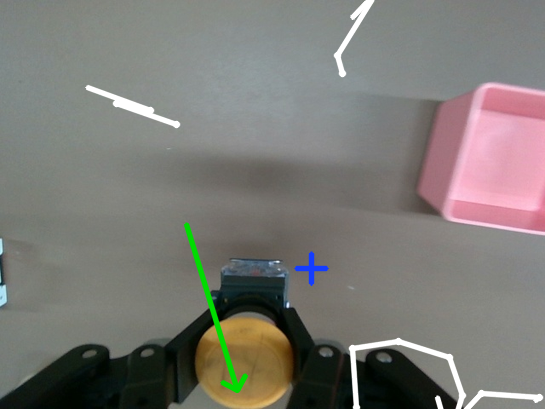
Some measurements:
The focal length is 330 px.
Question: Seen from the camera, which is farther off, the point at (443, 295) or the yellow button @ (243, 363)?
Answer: It would be the point at (443, 295).

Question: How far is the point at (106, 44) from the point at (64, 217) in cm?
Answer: They're about 17.2cm apart.

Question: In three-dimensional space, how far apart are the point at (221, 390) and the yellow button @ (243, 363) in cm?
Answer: The distance is about 1.4cm.

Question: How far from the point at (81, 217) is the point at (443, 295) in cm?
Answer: Roughly 39.2cm in a straight line.

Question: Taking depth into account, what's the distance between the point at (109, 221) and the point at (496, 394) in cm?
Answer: About 48.5cm.

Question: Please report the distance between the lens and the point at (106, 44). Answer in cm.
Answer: Roughly 29.5cm.

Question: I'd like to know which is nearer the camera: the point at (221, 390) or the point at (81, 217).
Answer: The point at (221, 390) is closer.

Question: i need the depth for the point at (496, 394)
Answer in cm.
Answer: It's 39.2cm away.

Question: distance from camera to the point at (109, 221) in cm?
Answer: Estimated at 33.2cm.

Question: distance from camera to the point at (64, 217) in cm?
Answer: I'd estimate 33.1cm.

